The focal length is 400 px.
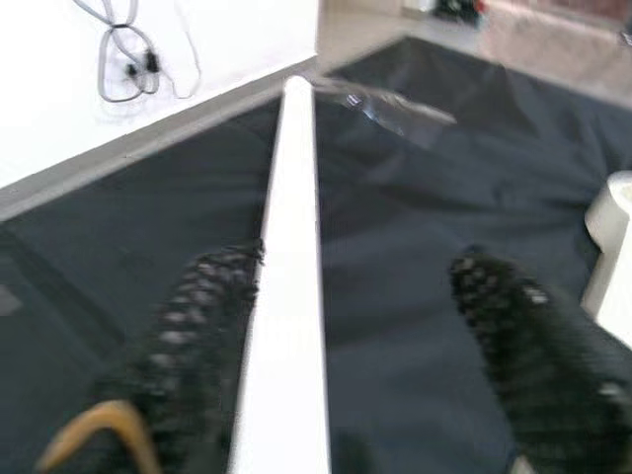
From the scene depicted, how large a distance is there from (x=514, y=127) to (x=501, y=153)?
0.177ft

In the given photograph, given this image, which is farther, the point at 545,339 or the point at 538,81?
the point at 538,81

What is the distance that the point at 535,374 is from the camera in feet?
0.22

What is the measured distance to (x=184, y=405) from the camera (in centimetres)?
6.0

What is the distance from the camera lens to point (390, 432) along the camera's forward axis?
181mm

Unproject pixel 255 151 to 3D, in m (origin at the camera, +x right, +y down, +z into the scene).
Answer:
(-0.051, -0.067, 0.337)

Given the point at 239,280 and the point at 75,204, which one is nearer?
the point at 239,280

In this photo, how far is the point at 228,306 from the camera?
3.07 inches

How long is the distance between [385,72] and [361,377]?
1.219 ft

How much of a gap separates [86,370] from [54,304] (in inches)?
2.02

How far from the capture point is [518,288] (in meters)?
0.08

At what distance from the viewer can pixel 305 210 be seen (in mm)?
249

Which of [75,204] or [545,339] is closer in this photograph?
[545,339]

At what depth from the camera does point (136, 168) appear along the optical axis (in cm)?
31.6

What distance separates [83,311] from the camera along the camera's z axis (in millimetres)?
222

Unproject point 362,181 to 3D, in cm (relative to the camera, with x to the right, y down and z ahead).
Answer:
(3.7, -3.9, 31.2)

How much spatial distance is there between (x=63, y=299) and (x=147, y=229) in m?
0.07
